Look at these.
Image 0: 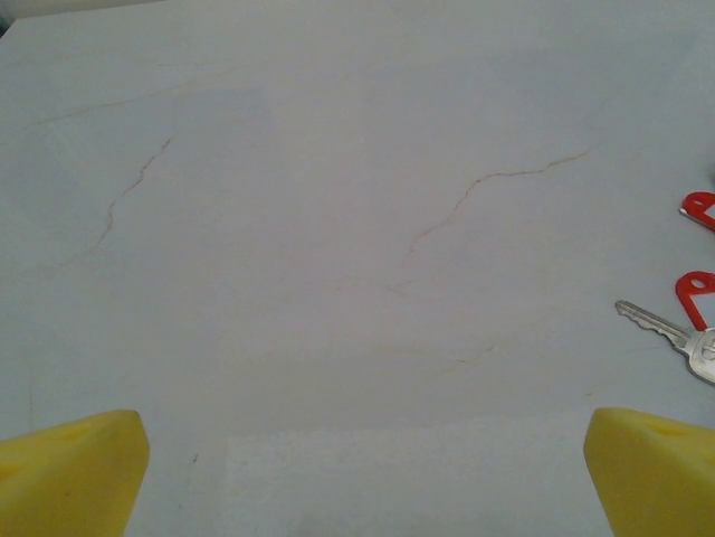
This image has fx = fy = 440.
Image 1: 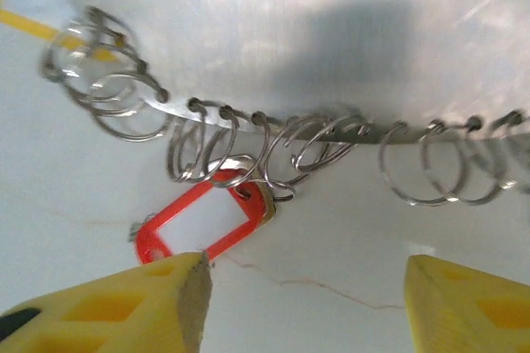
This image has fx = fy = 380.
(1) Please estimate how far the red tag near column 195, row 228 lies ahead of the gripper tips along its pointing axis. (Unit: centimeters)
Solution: Only counting the approach direction, the red tag near column 195, row 228 is forward of the fingertip plane by 2.5 centimetres.
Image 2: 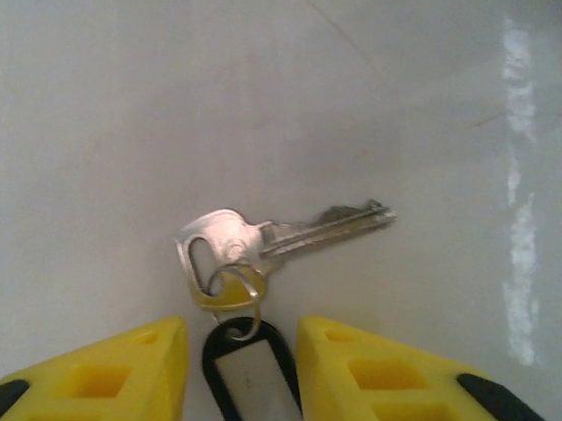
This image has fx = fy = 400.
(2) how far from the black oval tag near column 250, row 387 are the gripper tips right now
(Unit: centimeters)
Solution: The separation between the fingertips and the black oval tag near column 250, row 387 measures 1.8 centimetres.
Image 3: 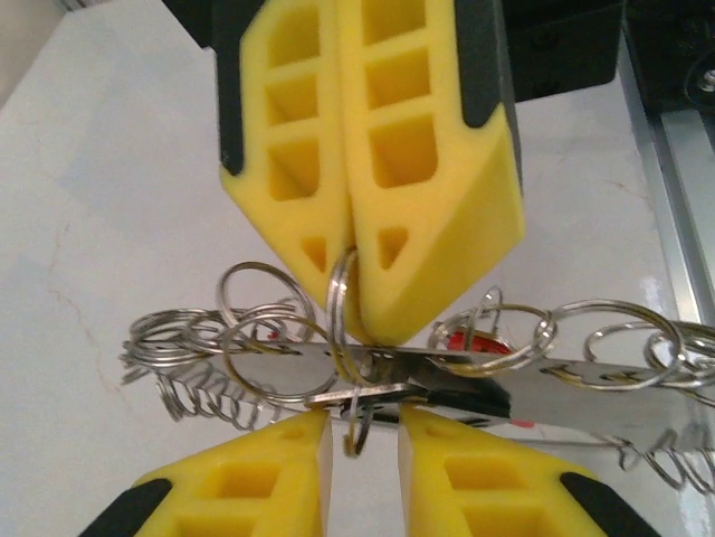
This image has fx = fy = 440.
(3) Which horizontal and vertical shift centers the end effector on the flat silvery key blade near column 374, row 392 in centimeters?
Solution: In the wrist camera view, aligning the jaws with the flat silvery key blade near column 374, row 392 takes a move of 0.2 centimetres right and 0.8 centimetres up.
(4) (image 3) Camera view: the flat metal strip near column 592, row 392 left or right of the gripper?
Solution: To reach the flat metal strip near column 592, row 392, the hand has to go right.
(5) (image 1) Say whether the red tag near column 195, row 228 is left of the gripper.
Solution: Yes.
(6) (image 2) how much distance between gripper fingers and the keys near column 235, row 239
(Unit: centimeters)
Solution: Measured at the fingertips, my distance to the keys near column 235, row 239 is 2.3 centimetres.
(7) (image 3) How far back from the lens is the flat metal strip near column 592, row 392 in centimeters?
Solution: The camera sees the flat metal strip near column 592, row 392 at a depth of 9.5 centimetres.
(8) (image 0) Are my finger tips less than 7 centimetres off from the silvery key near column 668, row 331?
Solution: No.
